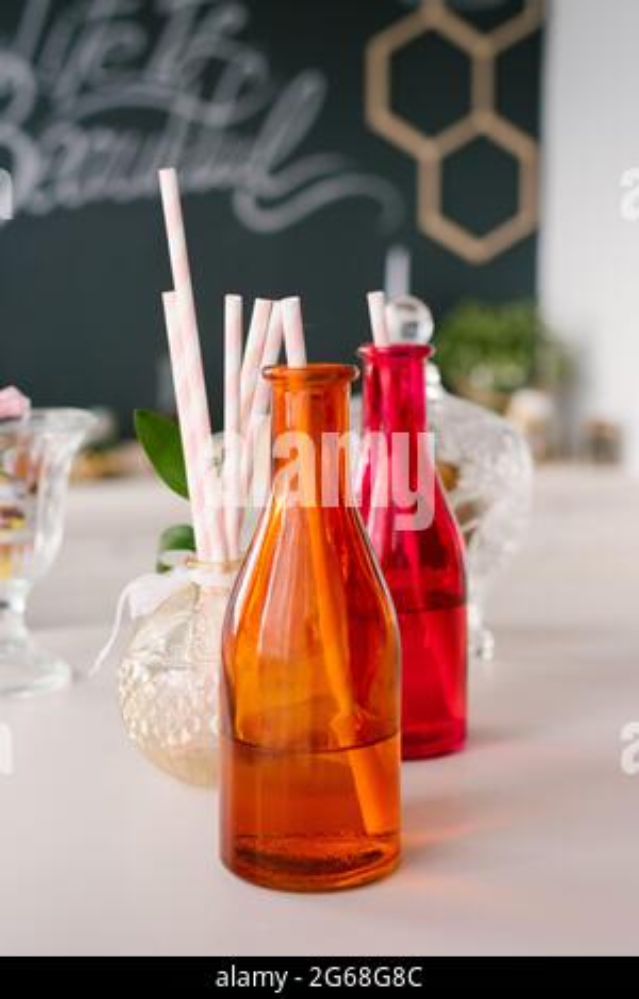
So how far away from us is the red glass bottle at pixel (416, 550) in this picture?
1.001 metres
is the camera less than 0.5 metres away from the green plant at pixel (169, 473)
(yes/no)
no
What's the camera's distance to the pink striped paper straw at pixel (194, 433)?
0.907 metres
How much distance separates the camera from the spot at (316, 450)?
0.834 metres
